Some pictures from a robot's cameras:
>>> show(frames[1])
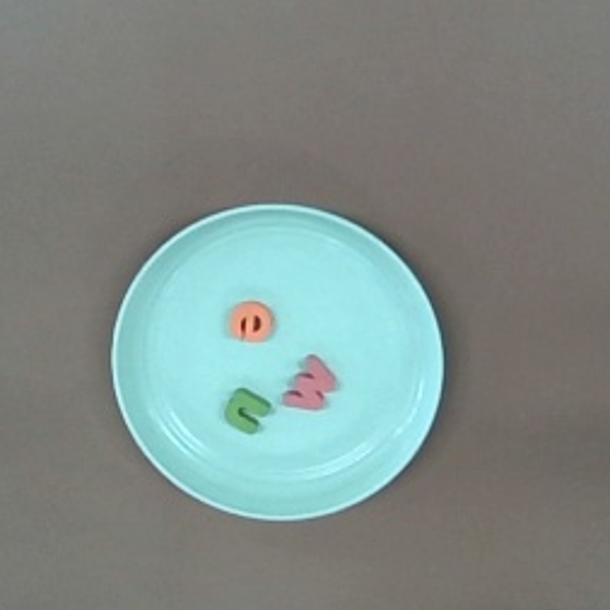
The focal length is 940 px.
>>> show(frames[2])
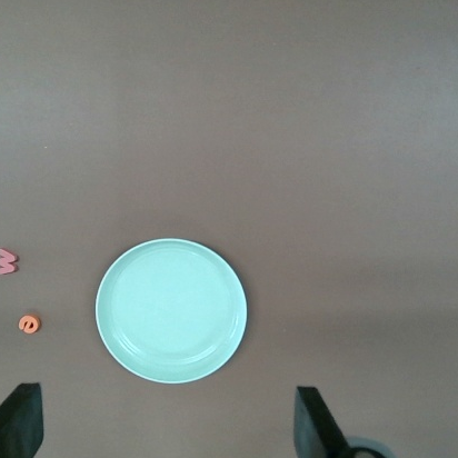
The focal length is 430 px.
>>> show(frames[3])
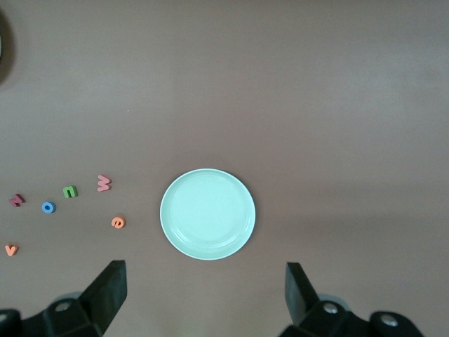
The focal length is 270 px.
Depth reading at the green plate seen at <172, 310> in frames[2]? I'd say 58.3 cm.
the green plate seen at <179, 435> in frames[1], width I'd put it at 19.9 cm.
